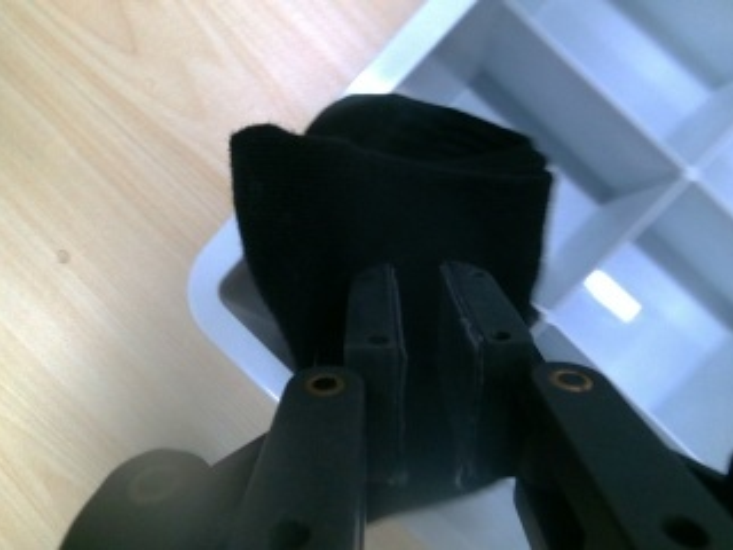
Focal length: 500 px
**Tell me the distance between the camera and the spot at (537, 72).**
About 16.5 cm from the camera.

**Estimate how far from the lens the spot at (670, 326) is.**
Estimated at 19.7 cm.

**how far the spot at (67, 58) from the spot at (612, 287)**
Close to 24.7 cm.

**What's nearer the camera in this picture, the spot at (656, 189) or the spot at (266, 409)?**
The spot at (656, 189) sits closer.

